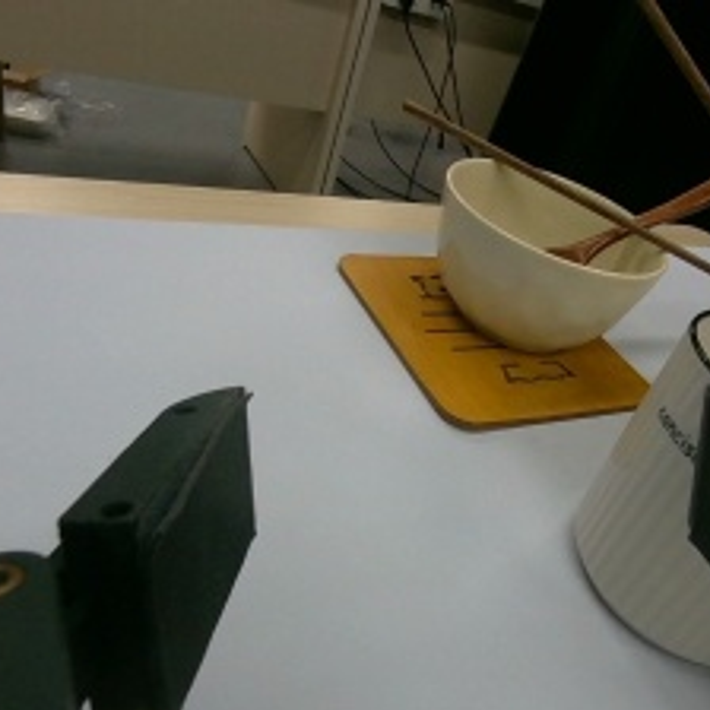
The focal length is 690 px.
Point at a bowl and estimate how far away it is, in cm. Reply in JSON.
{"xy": [543, 302], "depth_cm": 31.7}
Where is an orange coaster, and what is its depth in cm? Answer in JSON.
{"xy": [496, 388], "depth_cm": 32.3}
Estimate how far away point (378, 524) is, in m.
0.241
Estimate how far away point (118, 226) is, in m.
0.341
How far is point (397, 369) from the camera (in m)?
0.319
